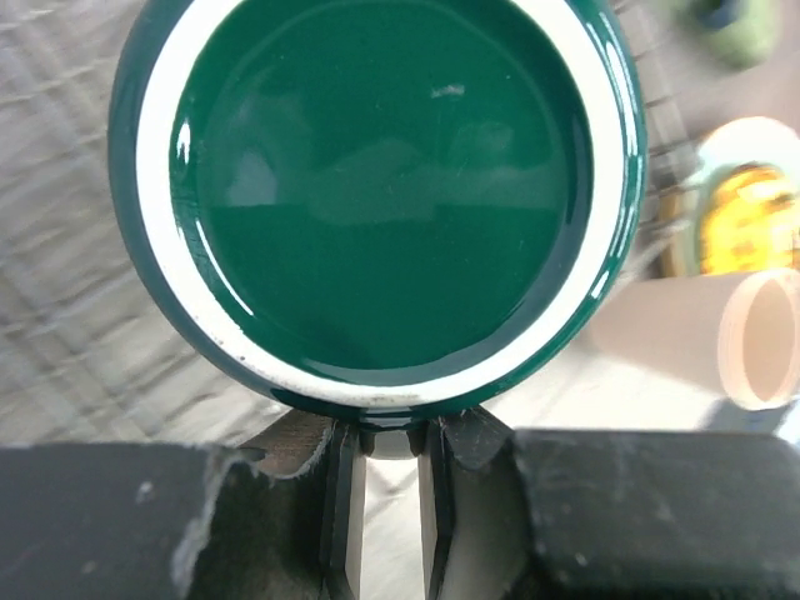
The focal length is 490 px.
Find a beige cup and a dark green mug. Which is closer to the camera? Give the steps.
Beige cup: pixel (718, 331), depth: about 28.6 cm
Dark green mug: pixel (376, 196), depth: about 8.0 cm
Comparison: 8.0 < 28.6
Answer: dark green mug
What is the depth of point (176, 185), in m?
0.074
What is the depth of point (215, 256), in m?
0.080
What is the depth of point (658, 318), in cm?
32.5
